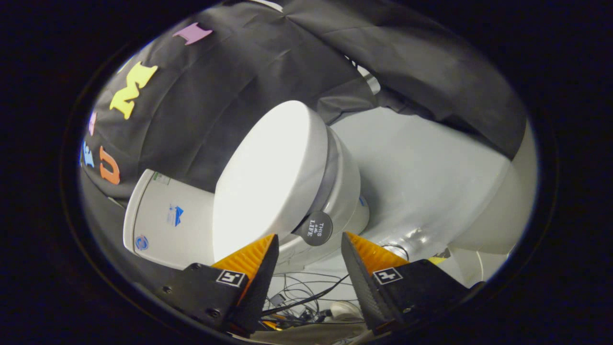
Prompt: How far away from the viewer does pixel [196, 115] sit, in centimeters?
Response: around 65.3 cm

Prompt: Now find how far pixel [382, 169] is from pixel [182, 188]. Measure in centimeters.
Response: around 78.4 cm

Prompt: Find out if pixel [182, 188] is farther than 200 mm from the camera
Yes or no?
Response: yes

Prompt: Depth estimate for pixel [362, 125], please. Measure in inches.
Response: around 29.3 in

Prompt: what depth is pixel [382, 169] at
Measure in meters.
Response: around 0.570 m

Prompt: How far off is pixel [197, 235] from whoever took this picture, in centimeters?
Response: around 35.1 cm

